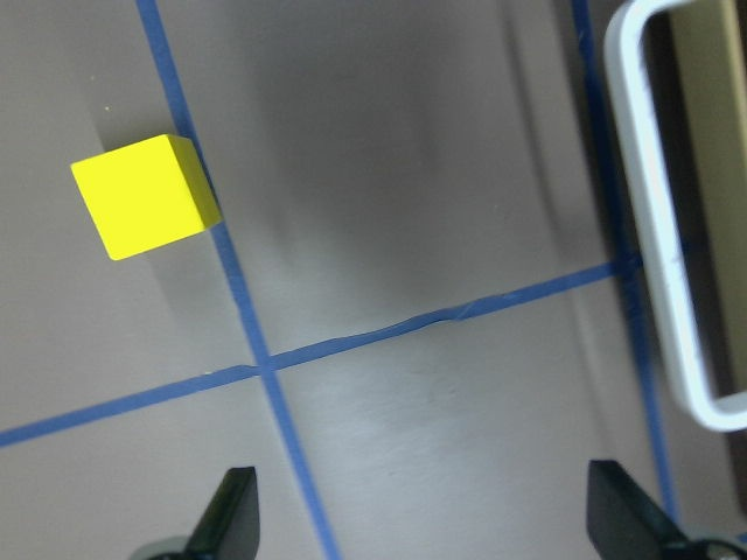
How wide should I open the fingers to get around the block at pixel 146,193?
About 2.4 inches
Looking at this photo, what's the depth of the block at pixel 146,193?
About 10.7 inches
